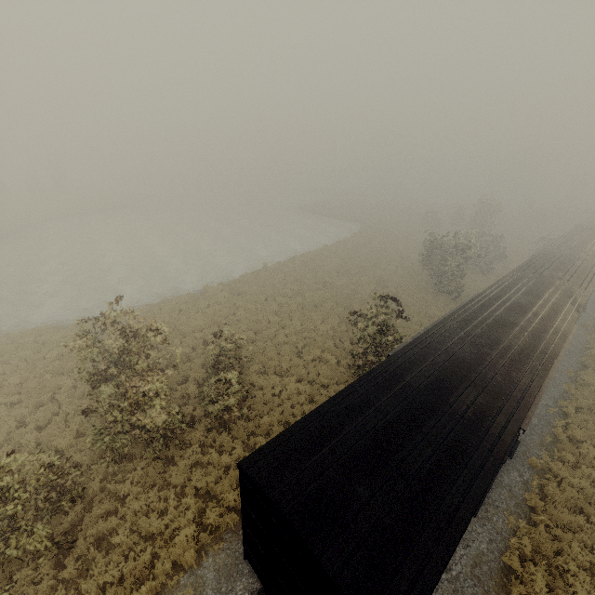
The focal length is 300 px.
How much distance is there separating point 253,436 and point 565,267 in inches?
770

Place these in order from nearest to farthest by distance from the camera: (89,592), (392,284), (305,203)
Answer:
(89,592), (392,284), (305,203)

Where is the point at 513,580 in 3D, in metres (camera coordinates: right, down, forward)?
(6.27, 8.21, 8.62)

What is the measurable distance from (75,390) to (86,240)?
29116 mm

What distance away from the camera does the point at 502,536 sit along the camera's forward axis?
9.38 m

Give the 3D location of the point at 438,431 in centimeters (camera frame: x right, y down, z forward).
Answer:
(307, 293, 649)

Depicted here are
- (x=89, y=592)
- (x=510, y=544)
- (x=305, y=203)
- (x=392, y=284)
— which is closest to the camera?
(x=89, y=592)

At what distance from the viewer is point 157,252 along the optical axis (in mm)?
34281

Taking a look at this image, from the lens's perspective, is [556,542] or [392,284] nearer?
[556,542]

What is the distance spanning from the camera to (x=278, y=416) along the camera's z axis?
1330 cm

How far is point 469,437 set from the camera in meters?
6.49

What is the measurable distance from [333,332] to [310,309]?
10.5 feet

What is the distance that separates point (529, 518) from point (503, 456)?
6.69m

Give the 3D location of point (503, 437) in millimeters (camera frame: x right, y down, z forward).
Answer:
(4610, 3132, 6660)

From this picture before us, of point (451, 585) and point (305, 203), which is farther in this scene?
point (305, 203)

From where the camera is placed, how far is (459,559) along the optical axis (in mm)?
8727

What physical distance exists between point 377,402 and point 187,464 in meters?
8.02

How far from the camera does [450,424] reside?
6.70 meters

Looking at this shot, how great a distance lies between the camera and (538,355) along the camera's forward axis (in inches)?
373

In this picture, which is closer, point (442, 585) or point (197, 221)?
point (442, 585)
